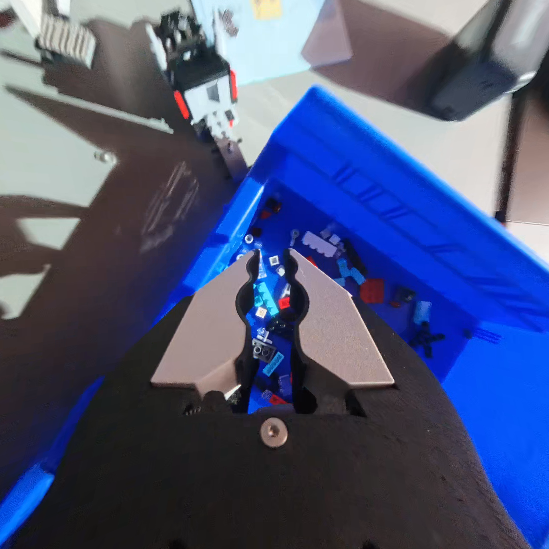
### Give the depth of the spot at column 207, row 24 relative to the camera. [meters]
0.197 m

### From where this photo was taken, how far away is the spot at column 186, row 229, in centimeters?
21.0 cm

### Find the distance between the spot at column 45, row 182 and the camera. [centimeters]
19.3 cm

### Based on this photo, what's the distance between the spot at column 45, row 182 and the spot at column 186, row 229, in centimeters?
11.9 cm

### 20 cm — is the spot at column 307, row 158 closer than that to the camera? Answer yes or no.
Yes

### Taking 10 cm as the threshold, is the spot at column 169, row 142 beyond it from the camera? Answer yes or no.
Yes

